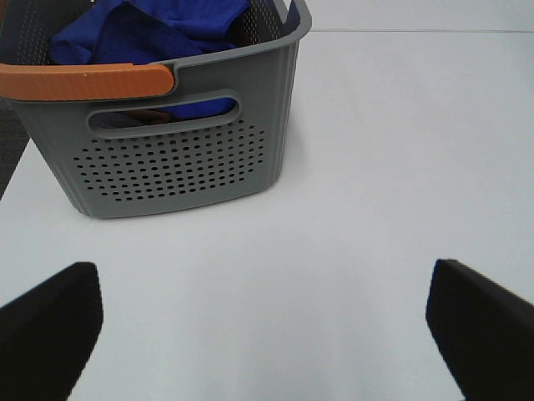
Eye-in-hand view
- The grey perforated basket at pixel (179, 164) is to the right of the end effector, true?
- no
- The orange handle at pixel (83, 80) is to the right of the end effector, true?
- no
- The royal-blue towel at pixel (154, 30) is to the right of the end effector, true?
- no
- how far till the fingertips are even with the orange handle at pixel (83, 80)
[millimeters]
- 195 mm
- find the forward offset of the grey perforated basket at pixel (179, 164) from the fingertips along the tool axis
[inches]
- 10.3 in
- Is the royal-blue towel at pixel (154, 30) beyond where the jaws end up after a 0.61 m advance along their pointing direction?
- no
